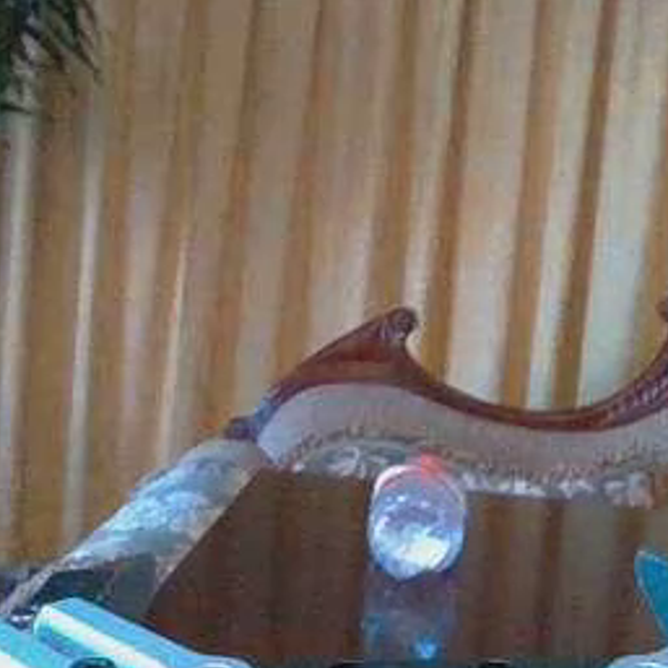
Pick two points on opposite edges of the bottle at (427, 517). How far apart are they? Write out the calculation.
Physical size ≈ 6.5 cm
Endpoints: (370, 517), (463, 517)
Size in pixels = 463 - 370 = 93 px
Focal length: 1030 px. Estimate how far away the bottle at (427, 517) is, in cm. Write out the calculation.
Distance from the camera = focal length * physical size / size in pixels = 1030 * 6.5 / 93 = 72.0 cm
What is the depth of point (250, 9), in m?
2.63
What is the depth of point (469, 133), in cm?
261.5
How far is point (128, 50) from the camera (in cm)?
266.3
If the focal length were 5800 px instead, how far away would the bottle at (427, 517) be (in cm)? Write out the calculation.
Distance from the camera = focal length * physical size / size in pixels = 5800 * 6.5 / 93 = 405.4 cm
